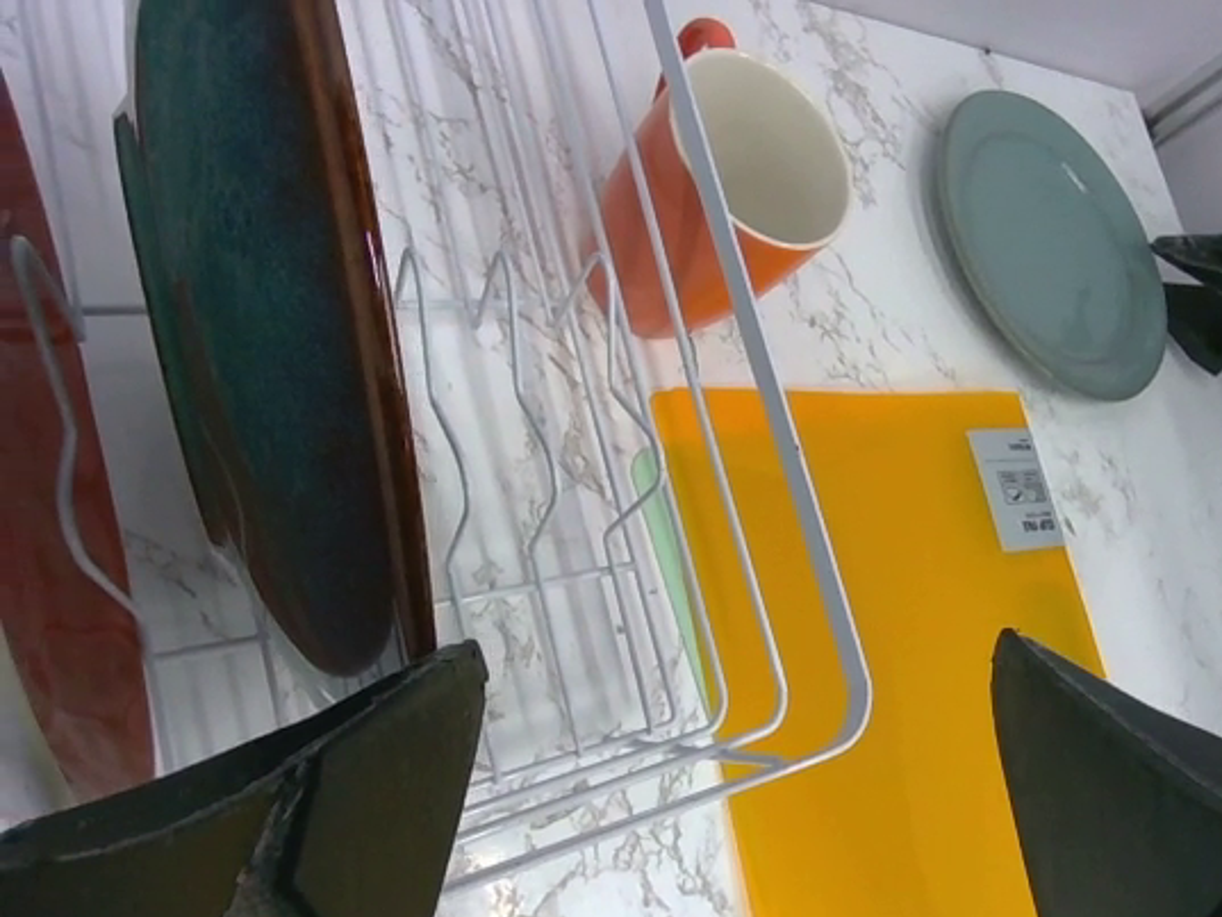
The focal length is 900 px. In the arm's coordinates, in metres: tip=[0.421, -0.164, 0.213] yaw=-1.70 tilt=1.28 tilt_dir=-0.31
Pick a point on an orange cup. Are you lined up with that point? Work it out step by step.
Orange cup: at (781, 160)
Where the gripper would land, going straight down: (444, 773)
Offset right in the image ≈ 0.087 m
Offset up in the image ≈ 0.238 m
Image right, in the arm's axes = (cos(yaw), sin(yaw)) = (cos(-1.70), sin(-1.70)) = (-0.129, -0.992)
Image up, in the arm's axes = (-sin(yaw), cos(yaw)) = (0.992, -0.129)
Move = offset right × image right + offset up × image up = 0.087 × (-0.129, -0.992) + 0.238 × (0.992, -0.129) = (0.225, -0.117) m
Target = tip + move = (0.421, -0.164) + (0.225, -0.117) = (0.646, -0.281) m
Length of the move = √(0.225² + (-0.117)²) = 0.254 m
Lined up (within 0.02 m)? 0.254 ≥ 0.02, so no
